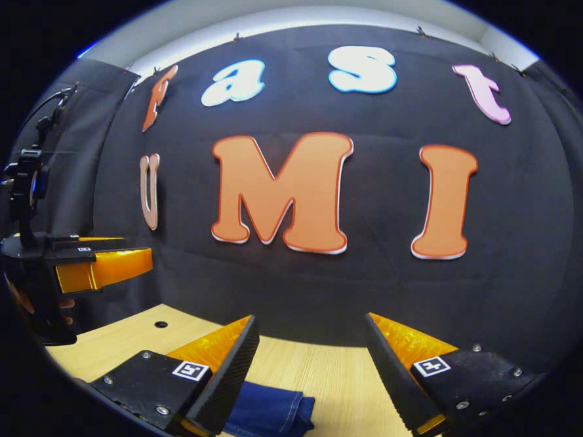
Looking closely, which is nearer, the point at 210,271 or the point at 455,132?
the point at 455,132

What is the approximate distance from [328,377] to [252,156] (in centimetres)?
65.8

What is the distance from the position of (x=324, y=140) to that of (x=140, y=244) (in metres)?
0.787

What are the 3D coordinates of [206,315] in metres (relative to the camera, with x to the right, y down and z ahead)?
(-0.316, 0.396, 0.641)

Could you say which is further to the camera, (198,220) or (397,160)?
(198,220)

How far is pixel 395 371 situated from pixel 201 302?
71.9cm

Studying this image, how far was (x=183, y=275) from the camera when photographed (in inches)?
24.57

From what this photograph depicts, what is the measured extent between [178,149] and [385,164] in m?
0.576

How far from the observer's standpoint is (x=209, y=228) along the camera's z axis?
21.44 inches

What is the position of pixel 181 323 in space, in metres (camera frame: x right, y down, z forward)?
(-0.416, 0.435, 0.604)

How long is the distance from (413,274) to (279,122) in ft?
1.706

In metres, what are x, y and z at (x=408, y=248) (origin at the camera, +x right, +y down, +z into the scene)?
(0.265, 0.077, 0.418)

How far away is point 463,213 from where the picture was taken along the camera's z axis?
364 mm

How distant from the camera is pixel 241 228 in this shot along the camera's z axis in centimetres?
51.0

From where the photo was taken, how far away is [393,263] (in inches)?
17.05

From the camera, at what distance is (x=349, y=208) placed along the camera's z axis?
437mm

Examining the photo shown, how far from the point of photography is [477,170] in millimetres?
335

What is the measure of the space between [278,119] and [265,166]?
13.3 cm

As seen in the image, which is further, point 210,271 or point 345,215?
point 210,271

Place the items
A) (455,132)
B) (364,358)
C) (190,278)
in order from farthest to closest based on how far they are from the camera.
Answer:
(190,278), (364,358), (455,132)

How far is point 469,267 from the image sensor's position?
37.5cm

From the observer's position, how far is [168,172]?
56.7 cm

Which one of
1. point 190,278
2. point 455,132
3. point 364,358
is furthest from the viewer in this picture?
point 190,278
